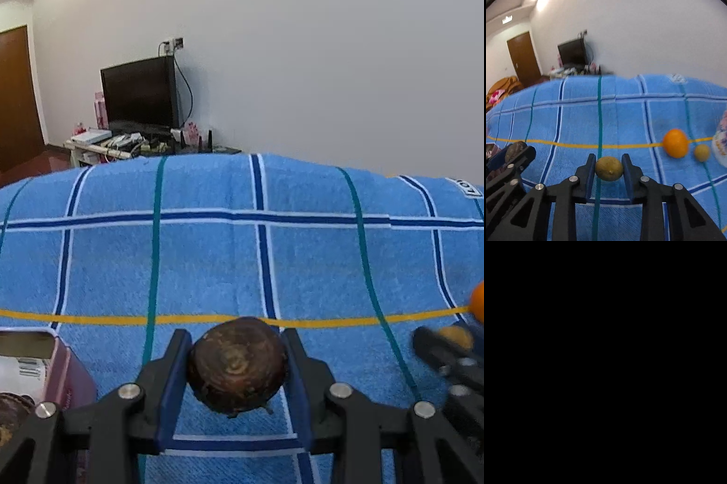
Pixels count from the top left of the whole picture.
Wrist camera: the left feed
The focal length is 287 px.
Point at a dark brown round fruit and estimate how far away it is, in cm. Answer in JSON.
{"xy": [238, 368], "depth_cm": 9.5}
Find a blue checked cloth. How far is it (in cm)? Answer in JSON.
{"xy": [220, 258], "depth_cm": 20.1}
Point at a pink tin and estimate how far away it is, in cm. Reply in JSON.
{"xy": [70, 366], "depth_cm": 11.5}
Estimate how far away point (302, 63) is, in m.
0.966
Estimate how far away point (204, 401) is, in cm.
9.6
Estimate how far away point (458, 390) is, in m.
0.071
